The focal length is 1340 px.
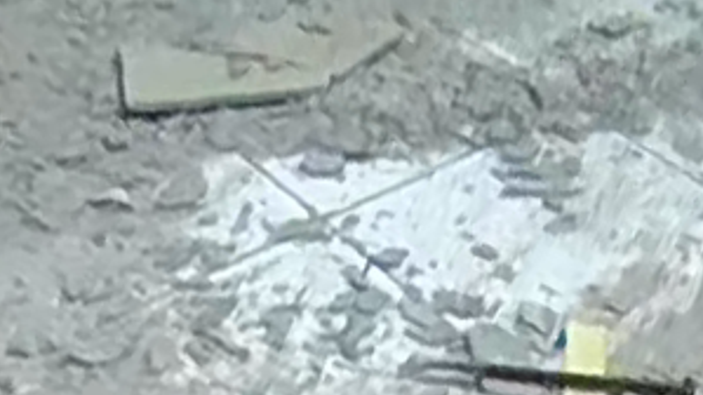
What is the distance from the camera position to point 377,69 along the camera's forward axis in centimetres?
130.7

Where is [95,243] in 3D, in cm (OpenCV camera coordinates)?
(-21.1, 3.8, 109.9)

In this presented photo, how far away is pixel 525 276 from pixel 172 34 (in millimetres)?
512

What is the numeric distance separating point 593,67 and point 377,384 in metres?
0.486

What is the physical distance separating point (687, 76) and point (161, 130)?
1.671 feet

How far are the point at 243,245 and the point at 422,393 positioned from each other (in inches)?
8.75

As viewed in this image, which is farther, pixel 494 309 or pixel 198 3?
pixel 198 3

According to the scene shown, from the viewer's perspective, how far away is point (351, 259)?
1.079 meters

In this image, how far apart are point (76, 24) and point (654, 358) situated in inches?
28.13

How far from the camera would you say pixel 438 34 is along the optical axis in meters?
1.357

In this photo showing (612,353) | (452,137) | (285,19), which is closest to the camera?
(612,353)

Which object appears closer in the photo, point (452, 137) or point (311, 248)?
point (311, 248)

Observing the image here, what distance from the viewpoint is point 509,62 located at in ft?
4.290

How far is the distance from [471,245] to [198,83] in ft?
1.133

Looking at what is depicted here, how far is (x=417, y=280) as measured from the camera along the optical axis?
1070 millimetres

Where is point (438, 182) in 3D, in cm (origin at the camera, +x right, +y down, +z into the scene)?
(7.5, -1.3, 115.7)

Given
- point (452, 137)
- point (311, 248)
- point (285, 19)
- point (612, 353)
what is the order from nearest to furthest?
point (612, 353), point (311, 248), point (452, 137), point (285, 19)

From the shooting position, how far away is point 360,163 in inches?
46.39

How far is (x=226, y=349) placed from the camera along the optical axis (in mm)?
1003

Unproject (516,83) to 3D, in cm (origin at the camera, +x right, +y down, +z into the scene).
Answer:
(15.5, -10.8, 127.3)

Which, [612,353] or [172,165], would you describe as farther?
[172,165]

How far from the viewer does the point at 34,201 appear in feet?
3.743

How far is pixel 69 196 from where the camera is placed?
3.756ft
